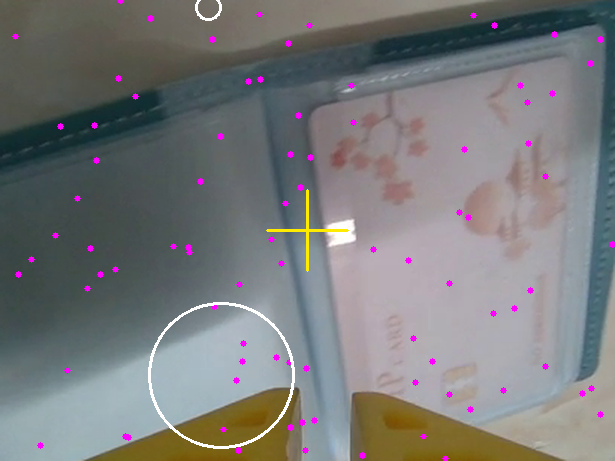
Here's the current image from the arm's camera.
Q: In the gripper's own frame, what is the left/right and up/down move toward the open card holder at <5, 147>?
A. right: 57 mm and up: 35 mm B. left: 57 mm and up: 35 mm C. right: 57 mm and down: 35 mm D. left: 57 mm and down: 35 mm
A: B. left: 57 mm and up: 35 mm
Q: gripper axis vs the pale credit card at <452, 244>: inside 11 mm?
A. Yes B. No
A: B. No
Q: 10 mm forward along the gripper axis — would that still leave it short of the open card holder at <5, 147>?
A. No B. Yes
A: B. Yes
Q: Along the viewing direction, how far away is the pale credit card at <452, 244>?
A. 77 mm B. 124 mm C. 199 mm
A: B. 124 mm
